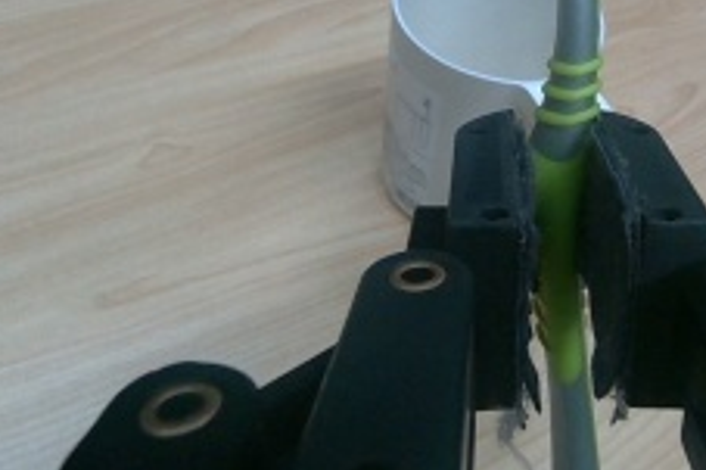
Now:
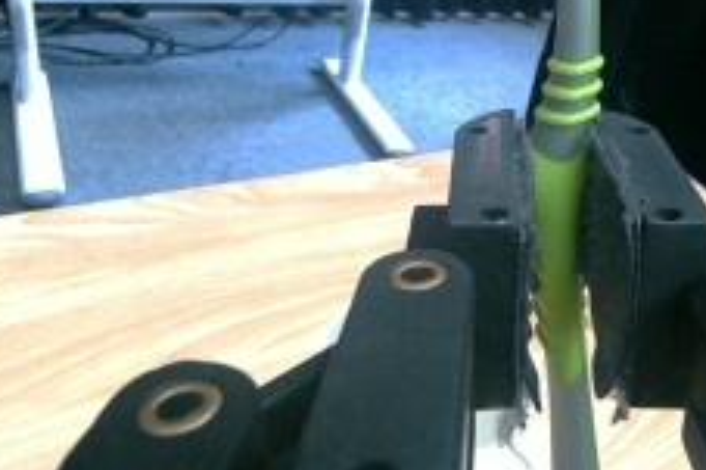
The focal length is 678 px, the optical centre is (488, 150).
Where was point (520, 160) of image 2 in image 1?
on the gripper
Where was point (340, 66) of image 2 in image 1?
out of view
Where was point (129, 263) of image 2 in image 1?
out of view
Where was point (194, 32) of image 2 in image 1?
out of view
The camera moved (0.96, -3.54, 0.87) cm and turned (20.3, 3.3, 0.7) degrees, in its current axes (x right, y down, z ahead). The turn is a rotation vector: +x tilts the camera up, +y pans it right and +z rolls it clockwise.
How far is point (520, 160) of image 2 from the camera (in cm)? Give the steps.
In image 1: it moves with the camera, so can't triangulate
Depth by eye ≈ 9.5 cm
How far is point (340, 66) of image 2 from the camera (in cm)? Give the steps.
In image 1: out of view, so can't triangulate
Depth by eye ≈ 188.5 cm
